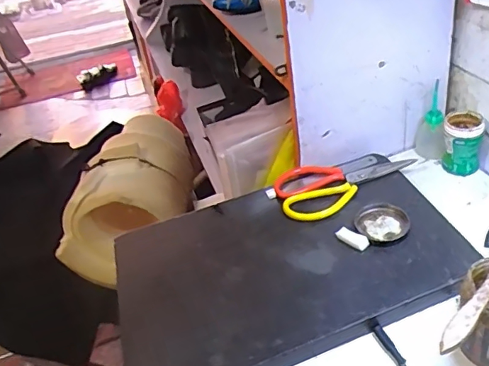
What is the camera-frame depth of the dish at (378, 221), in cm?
62.4
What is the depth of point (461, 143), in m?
0.694
